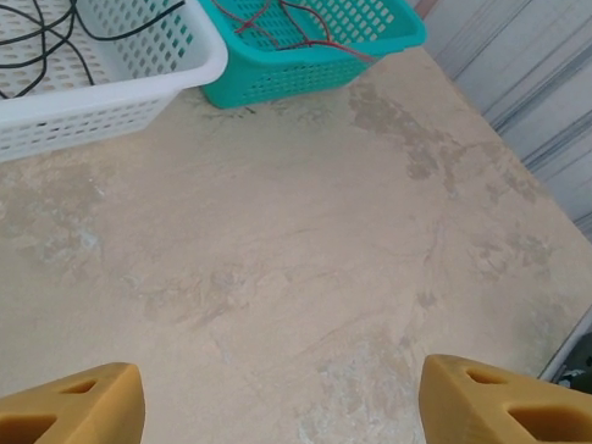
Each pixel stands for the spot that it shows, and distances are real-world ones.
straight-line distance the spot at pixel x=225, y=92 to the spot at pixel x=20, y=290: 0.239 m.
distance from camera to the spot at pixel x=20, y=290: 0.303 m.
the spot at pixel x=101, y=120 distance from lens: 0.332 m.
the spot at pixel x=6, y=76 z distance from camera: 0.365 m.
